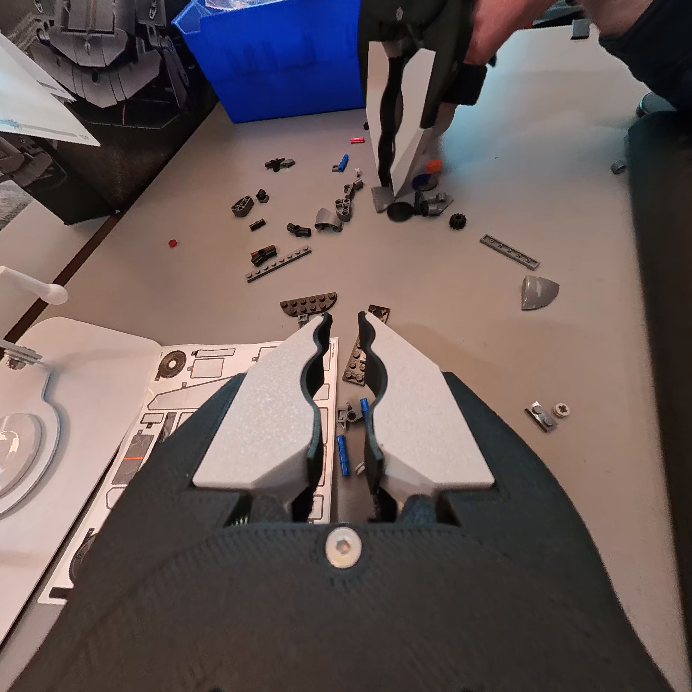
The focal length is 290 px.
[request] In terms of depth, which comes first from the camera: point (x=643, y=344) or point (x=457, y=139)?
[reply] point (x=643, y=344)
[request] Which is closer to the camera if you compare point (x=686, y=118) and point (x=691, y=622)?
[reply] point (x=691, y=622)
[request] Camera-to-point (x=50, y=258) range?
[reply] 328 millimetres
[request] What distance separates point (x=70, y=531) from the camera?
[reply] 189 millimetres
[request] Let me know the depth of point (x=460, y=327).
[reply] 209 millimetres
